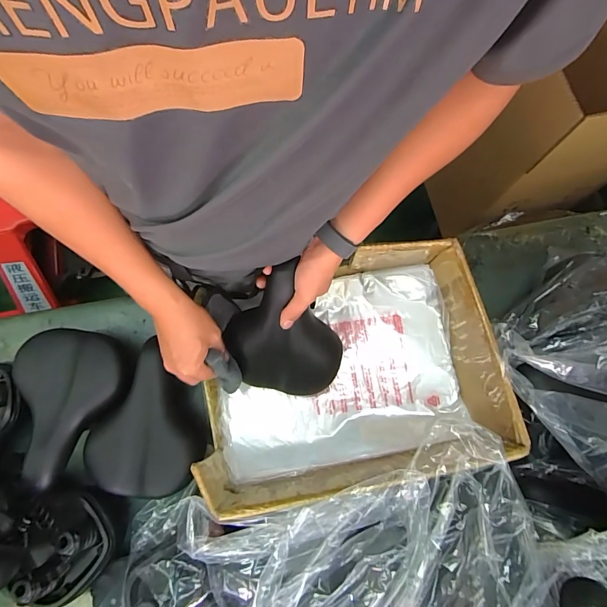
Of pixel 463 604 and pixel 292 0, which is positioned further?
pixel 463 604

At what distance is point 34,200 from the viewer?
1.225 ft

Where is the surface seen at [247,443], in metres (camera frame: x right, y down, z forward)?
(-0.094, 0.233, 0.632)

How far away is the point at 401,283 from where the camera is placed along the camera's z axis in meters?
0.66

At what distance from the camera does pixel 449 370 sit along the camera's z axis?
642 mm

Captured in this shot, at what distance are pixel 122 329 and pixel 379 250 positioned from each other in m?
0.51

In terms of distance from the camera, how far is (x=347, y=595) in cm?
40.9

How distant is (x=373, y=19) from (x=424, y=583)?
0.53 metres

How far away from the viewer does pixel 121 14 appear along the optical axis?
163 millimetres

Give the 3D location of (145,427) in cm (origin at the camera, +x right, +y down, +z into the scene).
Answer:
(-25.0, 19.5, 59.9)

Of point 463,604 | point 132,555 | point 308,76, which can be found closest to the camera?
point 308,76

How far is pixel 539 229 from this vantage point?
77.7 centimetres

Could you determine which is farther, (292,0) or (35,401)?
(35,401)

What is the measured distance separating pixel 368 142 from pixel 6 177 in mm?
334

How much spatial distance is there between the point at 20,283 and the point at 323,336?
3.701ft

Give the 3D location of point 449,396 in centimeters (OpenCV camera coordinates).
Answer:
(24.3, 15.5, 63.5)

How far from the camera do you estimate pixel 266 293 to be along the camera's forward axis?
1.733ft

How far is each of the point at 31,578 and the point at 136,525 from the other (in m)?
0.15

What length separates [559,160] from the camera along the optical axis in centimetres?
80.5

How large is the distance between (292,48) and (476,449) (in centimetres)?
44.5

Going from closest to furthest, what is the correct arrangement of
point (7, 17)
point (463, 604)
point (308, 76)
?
point (7, 17), point (308, 76), point (463, 604)

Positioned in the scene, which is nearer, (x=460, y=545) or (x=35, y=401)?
(x=460, y=545)

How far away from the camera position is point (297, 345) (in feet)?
1.83
